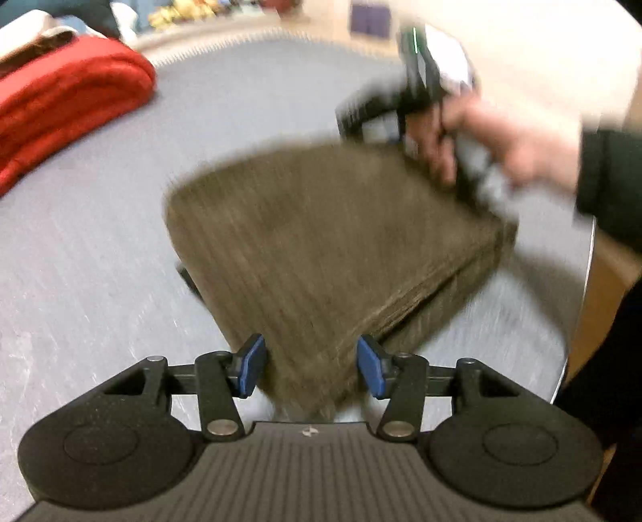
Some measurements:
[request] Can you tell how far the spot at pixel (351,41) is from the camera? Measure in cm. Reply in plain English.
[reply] Looking through the camera, the spot at pixel (351,41) is about 101.0 centimetres away.
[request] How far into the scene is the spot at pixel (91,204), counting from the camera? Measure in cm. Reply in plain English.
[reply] The range from the camera to the spot at pixel (91,204) is 36.8 centimetres.
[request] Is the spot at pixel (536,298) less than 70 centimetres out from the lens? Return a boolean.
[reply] true
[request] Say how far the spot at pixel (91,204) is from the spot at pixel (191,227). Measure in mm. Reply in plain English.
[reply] Measured in 3D, the distance from the spot at pixel (91,204) to the spot at pixel (191,227) is 286 millimetres.
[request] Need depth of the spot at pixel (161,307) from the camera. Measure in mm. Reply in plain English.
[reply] From the lens, the spot at pixel (161,307) is about 266 millimetres away.
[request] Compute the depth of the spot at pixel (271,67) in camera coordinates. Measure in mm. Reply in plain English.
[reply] Relative to the camera, the spot at pixel (271,67) sits at a depth of 801 millimetres.
